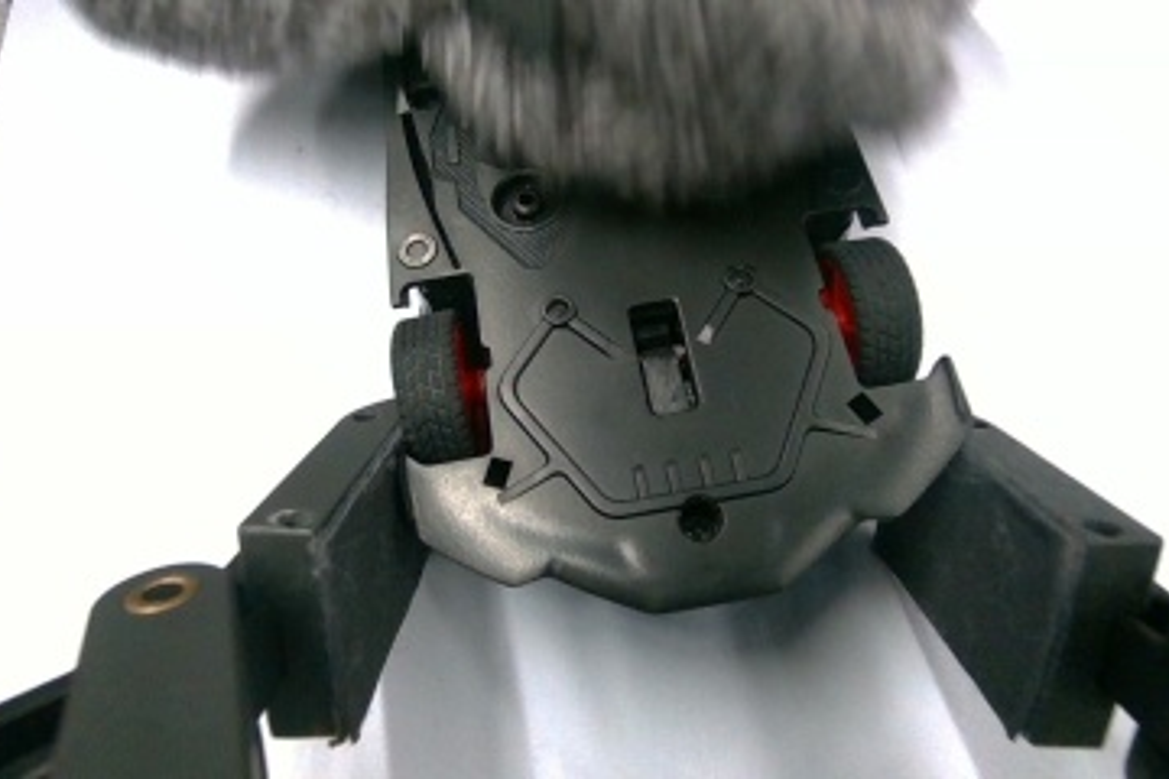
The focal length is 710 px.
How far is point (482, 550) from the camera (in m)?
0.074
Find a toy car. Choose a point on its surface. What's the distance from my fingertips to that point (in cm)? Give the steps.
Where the fingertips would meet: pixel (642, 430), depth: about 11.2 cm
Toy car: pixel (670, 413), depth: about 7.6 cm
Forward = object depth - fingertip depth = 7.6 - 11.2 = -3.6 cm
Right of the fingertips: about 0.0 cm
Down from the fingertips: about -0.4 cm
Distance = sqrt(forward^2 + right^2 + down^2) = sqrt((-3.6)^2 + 0.0^2 + (-0.4)^2) = 3.6 cm
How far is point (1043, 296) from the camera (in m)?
0.131
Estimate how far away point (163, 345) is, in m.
0.128
